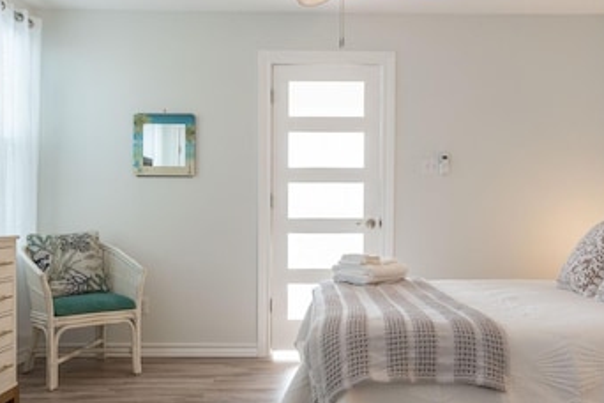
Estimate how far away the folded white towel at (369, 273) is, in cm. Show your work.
Edge pixels: (332, 276), (406, 272)
Physical size ~ 36.1 cm
Size in the image = sqrt((406 - 332)**2 + (276 - 272)**2) = 74 px
Focal length ~ 600 px
Distance = focal length * physical size / size in the image = 600 * 36.1 / 74 = 292.7 cm
